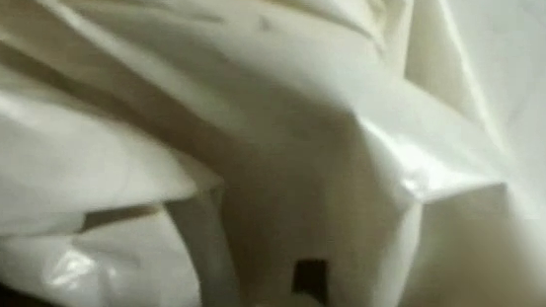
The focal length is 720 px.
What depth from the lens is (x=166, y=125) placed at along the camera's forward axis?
0.468ft

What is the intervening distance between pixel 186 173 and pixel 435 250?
0.052 m

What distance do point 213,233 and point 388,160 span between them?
0.043 metres

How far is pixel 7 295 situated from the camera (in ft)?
0.527

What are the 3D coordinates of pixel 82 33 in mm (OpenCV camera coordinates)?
(-33, -21, 129)

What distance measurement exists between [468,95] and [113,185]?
0.244 ft

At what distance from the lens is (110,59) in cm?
13.2

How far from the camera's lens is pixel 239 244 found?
0.509 ft

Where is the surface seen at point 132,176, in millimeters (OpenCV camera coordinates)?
(-26, 4, 140)

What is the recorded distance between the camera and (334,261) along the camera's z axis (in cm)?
14.0

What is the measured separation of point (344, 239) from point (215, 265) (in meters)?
0.031

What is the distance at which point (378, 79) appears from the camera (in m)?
0.130

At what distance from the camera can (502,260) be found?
14.5cm

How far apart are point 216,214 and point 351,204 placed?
3.1 centimetres

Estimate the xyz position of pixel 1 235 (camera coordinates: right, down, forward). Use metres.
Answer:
(-0.050, 0.015, 0.136)

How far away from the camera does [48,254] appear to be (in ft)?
0.474

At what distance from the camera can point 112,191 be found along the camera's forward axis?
0.138 m
